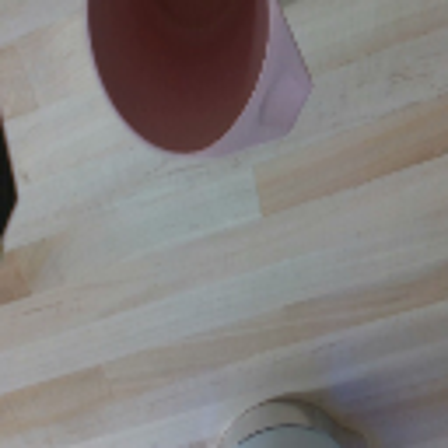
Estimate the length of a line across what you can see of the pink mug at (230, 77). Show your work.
Actual size ~ 9.2 cm
Endpoints: (103, 77), (309, 77)
Size in the image = 309 - 103 = 206 px
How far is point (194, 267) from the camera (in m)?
0.342
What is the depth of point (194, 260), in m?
0.339
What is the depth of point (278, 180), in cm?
31.1
